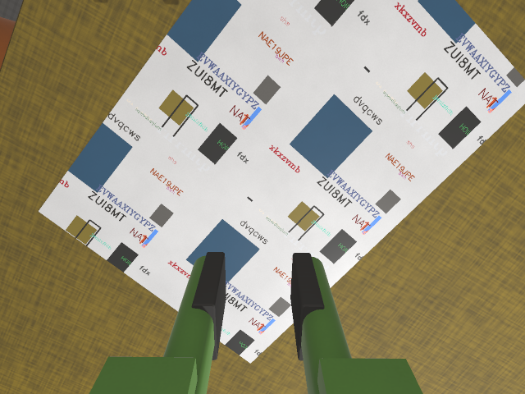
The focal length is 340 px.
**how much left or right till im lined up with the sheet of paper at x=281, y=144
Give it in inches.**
Roughly 0.6 in right.

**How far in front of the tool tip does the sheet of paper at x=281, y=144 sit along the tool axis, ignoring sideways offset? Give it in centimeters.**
10.8 cm or so.

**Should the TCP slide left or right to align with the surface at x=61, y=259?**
Left for the surface at x=61, y=259.

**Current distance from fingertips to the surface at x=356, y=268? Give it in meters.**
Distance is 0.139 m.

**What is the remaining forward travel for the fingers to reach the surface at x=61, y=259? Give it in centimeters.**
Estimated 10.2 cm.

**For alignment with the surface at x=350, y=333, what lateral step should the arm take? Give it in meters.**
0.076 m right, more or less.

